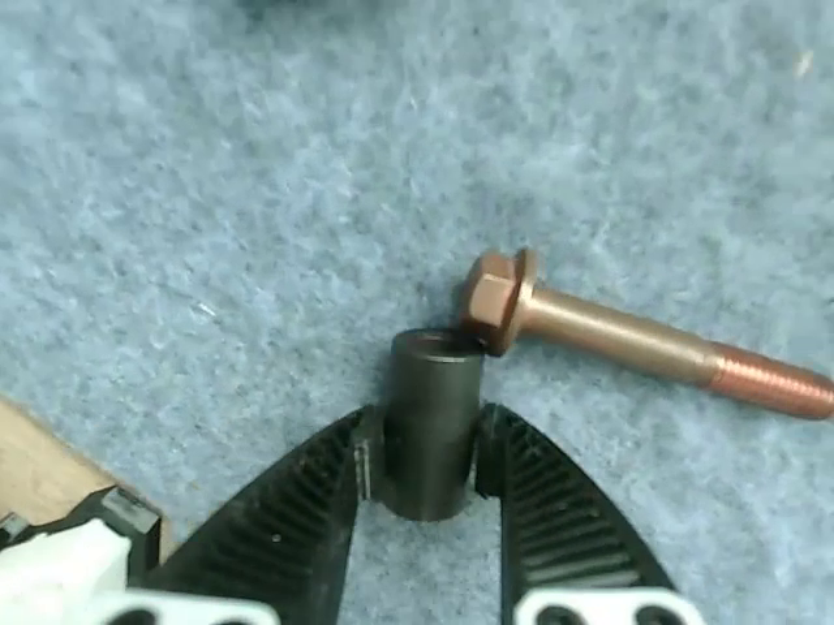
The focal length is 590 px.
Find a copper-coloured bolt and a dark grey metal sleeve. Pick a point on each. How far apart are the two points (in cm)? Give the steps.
Copper-coloured bolt: pixel (504, 305), depth ≈ 10.3 cm
Dark grey metal sleeve: pixel (433, 410), depth ≈ 10.6 cm
Difference in the image plane ≈ 2.3 cm
Depth difference = 10.6 - 10.3 = 0.3 cm
Total distance = √(difference in the image plane² + depth difference²) = √(2.3² + 0.3²) = 2.3 cm
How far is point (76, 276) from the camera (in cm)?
12.1
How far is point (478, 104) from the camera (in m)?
0.108
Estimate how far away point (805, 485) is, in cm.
12.3
